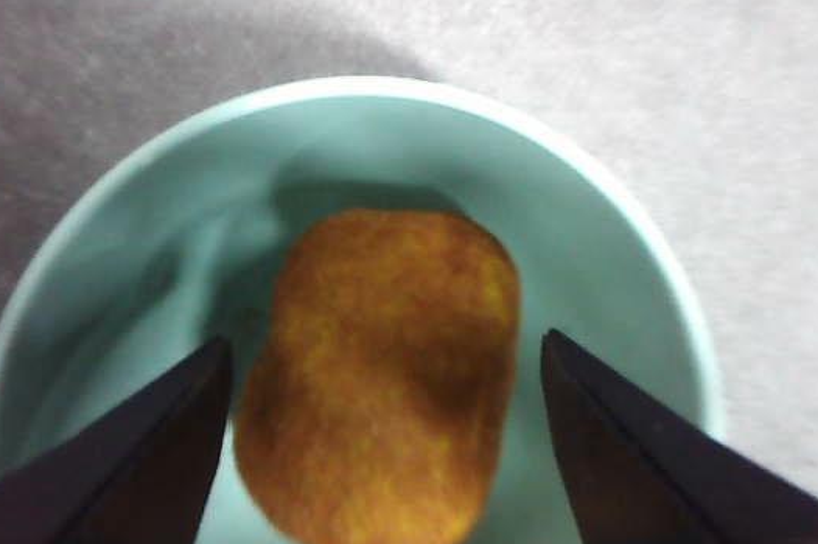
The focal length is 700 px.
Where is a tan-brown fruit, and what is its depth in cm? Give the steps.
Location: (378, 376)
Edge pixels: (256, 359), (507, 405)
Apparent span = √((507 − 256)² + (405 − 359)²) = 255 px
Physical span ≈ 4.9 cm
Distance = focal length × physical span ÷ apparent span = 700 × 4.9 ÷ 255 = 13.5 cm
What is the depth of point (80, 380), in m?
0.132
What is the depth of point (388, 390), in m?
0.124
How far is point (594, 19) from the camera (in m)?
0.181
